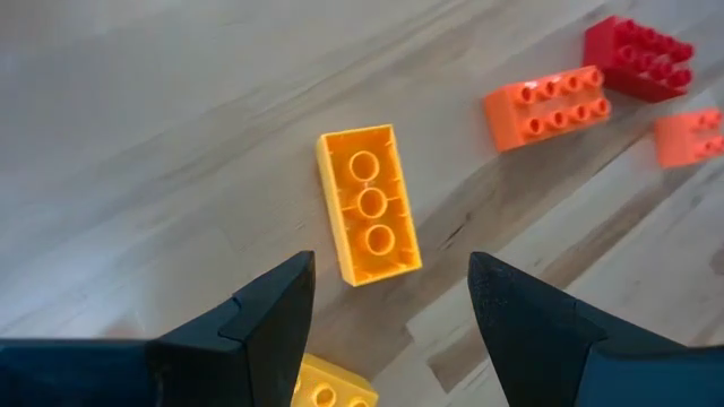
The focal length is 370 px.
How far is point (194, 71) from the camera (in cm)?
15.6
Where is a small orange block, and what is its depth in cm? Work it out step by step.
Position in the image: (549, 106)
Opposite edges: (489, 123), (601, 90)
Span in pixels = √((601 - 489)² + (123 - 90)²) = 117 px
Actual span ≈ 6.5 cm
Distance = focal length × actual span / span in pixels = 370 × 6.5 / 117 = 20.6 cm
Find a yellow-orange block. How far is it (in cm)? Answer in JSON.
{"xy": [330, 388], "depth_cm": 14.8}
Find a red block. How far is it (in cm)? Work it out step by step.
Position in the image: (639, 57)
Opposite edges: (585, 41), (691, 79)
Span in pixels = √((691 - 585)² + (79 - 41)²) = 113 px
Actual span ≈ 6.7 cm
Distance = focal length × actual span / span in pixels = 370 × 6.7 / 113 = 21.9 cm
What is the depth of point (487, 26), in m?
0.202
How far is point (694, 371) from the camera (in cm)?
4.4
